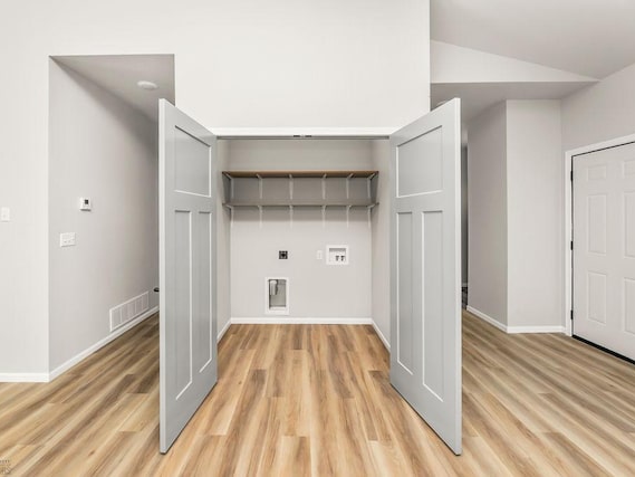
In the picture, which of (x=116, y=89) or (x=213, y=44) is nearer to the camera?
(x=213, y=44)

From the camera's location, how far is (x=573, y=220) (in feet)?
13.0

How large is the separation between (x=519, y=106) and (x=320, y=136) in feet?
9.11

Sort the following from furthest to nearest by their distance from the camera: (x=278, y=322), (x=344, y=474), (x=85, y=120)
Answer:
(x=278, y=322)
(x=85, y=120)
(x=344, y=474)

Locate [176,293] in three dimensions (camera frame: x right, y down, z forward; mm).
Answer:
(-825, 320, 2008)

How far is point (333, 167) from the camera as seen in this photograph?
437 cm

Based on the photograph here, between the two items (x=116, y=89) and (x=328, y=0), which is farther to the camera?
(x=116, y=89)

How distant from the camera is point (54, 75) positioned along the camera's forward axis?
273 centimetres

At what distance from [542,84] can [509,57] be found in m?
0.46

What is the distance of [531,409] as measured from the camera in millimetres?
2430

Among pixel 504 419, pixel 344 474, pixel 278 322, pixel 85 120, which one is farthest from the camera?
pixel 278 322

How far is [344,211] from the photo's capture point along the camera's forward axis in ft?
14.4

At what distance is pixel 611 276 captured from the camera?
138 inches

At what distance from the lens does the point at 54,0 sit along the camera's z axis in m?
2.64

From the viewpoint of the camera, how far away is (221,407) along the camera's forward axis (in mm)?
2367

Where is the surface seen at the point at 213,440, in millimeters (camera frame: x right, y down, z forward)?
(-602, 1167, 1993)

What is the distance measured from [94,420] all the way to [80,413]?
0.16 m

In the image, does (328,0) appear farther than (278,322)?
No

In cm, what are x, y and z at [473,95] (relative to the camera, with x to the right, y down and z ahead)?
(171, -157, 392)

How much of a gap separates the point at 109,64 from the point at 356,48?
203cm

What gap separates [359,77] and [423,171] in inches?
38.3

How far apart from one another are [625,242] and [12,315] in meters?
5.32

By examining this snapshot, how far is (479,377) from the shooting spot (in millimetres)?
2935
